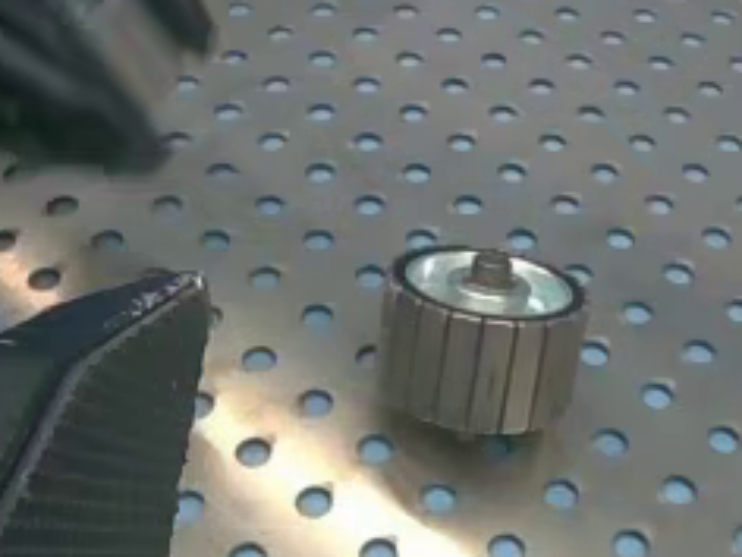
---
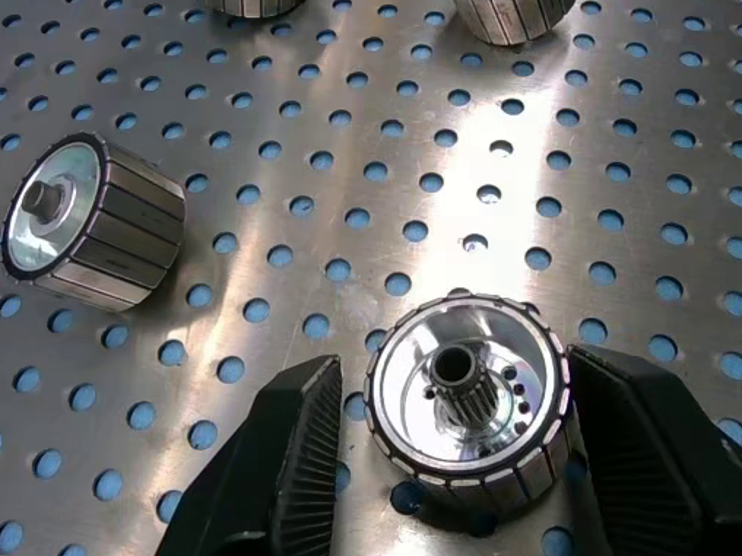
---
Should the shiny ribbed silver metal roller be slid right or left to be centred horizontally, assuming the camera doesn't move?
right
